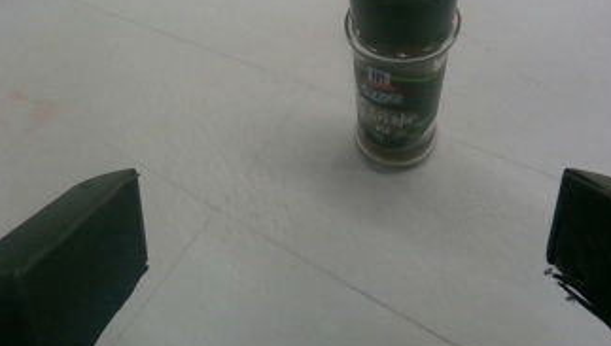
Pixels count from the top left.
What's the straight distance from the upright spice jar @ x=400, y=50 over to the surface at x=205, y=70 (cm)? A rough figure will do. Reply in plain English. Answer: My estimate is 16 centimeters.
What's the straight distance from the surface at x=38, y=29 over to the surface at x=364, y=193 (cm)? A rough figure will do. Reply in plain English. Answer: My estimate is 30 centimeters.
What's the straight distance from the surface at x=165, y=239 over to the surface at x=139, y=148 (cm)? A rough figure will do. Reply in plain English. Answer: My estimate is 7 centimeters.
